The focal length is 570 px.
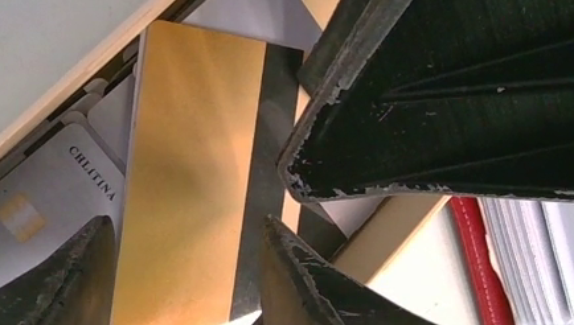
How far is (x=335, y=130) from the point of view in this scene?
0.125 meters

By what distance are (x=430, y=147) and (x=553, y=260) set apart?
0.499ft

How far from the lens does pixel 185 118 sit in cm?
15.2

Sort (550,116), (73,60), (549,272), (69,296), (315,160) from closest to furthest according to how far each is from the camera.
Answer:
(69,296) → (550,116) → (315,160) → (73,60) → (549,272)

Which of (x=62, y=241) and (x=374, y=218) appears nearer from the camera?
(x=62, y=241)

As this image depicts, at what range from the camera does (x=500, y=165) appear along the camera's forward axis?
0.384ft

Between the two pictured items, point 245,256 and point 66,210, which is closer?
point 66,210

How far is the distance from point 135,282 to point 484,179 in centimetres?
8.9

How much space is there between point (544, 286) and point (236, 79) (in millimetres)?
163

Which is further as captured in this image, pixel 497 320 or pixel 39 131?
pixel 497 320

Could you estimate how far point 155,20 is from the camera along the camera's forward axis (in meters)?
0.146

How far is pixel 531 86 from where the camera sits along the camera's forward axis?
10.4cm

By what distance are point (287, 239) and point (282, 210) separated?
46mm

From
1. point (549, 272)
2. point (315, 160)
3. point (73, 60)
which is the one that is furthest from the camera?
point (549, 272)

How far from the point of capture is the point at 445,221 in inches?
9.56

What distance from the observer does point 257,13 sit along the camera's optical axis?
6.45 inches

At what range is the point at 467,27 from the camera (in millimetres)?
102

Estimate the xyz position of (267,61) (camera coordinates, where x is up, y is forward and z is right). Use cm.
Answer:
(2.9, 16.3, -0.6)

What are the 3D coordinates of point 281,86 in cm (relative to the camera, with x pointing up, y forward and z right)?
(2.2, 16.6, -0.2)

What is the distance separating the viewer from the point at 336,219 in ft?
0.604

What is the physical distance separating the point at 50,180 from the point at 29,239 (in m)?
0.016

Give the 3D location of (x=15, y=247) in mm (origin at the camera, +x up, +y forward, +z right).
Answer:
(-22, 136, -69)
